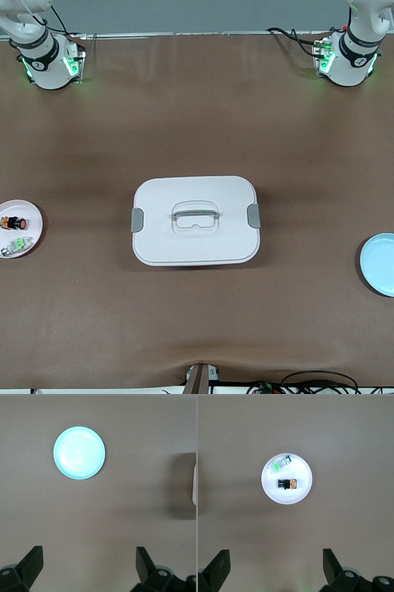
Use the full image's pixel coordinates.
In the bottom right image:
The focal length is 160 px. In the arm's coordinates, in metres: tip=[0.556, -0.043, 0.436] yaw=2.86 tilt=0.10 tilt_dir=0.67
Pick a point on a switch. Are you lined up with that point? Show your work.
Switch: pixel (287, 483)
Going straight down, the gripper lands at: (289, 488)
Offset right in the image ~ -0.006 m
Offset up in the image ~ 0.018 m
Image right, in the arm's axes = (cos(yaw), sin(yaw)) = (cos(2.86), sin(2.86)) = (-0.961, 0.278)
Image up, in the arm's axes = (-sin(yaw), cos(yaw)) = (-0.278, -0.961)
Move = offset right * image right + offset up * image up = -0.006 * (-0.961, 0.278) + 0.018 * (-0.278, -0.961) = (0.001, -0.019) m
Goal = tip + move = (0.556, -0.043) + (0.001, -0.019) = (0.557, -0.062) m
Distance to move = sqrt(0.001**2 + (-0.019)**2) = 0.019 m
Lined up (within 0.02 m)? 0.019 < 0.02, so yes
